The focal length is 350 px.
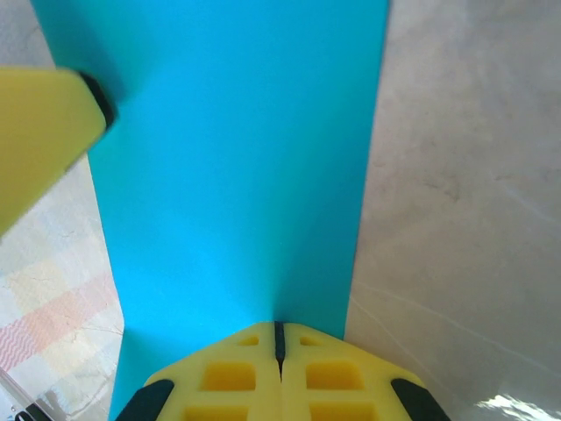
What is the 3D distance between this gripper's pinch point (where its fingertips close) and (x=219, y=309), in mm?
22

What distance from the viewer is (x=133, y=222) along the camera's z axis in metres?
0.11

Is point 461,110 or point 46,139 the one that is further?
point 46,139

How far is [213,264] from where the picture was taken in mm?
97

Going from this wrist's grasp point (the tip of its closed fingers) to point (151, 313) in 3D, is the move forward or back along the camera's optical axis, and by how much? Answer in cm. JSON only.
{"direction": "forward", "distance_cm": 3.7}

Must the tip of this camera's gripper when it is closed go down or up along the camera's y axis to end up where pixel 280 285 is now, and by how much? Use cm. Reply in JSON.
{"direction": "up", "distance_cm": 1.7}

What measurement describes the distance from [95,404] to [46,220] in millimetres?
175

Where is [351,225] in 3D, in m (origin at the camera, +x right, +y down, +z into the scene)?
(0.015, 0.003, 0.066)

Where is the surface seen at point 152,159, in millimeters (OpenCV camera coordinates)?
(-34, -14, 93)

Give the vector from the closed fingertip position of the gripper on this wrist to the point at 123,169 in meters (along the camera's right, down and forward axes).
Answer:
(-0.048, -0.048, 0.010)

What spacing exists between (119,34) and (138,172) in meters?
0.04

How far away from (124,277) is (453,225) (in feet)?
0.39

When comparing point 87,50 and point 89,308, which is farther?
point 89,308

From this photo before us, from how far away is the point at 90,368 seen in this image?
0.23 metres

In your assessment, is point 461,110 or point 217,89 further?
point 217,89

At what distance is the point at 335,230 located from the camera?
0.226 ft

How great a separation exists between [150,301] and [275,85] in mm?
97

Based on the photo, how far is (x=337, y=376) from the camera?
7.2cm

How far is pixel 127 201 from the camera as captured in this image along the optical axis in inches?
4.30

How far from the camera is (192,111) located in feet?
0.26

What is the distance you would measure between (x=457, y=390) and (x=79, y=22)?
12.3 cm

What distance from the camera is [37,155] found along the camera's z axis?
2.73 inches

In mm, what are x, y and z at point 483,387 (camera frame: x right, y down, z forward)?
(39, 33, 64)

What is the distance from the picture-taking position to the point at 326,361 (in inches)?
2.78

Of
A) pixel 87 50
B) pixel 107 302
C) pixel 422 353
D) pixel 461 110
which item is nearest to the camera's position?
pixel 461 110

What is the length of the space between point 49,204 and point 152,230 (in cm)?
7.6

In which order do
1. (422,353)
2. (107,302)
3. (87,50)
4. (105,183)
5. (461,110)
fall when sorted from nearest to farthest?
(461,110)
(422,353)
(87,50)
(105,183)
(107,302)
